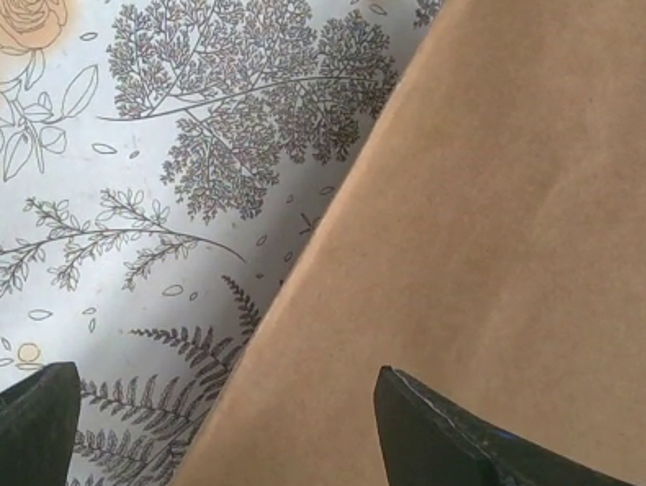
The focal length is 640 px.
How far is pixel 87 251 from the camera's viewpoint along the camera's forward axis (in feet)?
0.727

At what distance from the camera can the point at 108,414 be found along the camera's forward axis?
23.3 centimetres

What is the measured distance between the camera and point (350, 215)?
192 mm

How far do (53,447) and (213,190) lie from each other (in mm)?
143

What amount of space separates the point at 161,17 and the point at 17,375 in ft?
0.448

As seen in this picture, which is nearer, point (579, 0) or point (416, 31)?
point (579, 0)

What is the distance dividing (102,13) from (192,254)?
91 mm

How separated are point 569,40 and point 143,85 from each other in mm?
137

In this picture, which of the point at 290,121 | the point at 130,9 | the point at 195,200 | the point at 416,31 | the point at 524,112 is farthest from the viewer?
the point at 416,31

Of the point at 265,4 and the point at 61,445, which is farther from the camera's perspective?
the point at 265,4

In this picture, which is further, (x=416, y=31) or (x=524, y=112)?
(x=416, y=31)

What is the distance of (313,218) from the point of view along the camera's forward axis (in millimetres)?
281

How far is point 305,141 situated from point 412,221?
0.099 meters

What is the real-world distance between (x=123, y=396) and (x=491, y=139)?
157mm

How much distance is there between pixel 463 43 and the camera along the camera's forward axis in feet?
0.683

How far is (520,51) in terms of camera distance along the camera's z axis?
0.665ft

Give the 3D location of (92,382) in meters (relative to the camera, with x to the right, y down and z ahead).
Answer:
(-0.086, 0.052, 0.228)

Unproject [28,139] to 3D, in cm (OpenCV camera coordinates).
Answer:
(-9.8, -3.5, 20.5)

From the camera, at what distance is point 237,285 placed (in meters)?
0.262

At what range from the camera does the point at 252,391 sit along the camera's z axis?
17.1 centimetres

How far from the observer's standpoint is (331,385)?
0.172 meters

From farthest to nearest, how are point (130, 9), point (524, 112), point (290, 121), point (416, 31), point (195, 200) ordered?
1. point (416, 31)
2. point (290, 121)
3. point (195, 200)
4. point (130, 9)
5. point (524, 112)

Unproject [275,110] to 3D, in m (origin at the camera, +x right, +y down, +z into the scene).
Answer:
(-0.020, -0.053, 0.263)
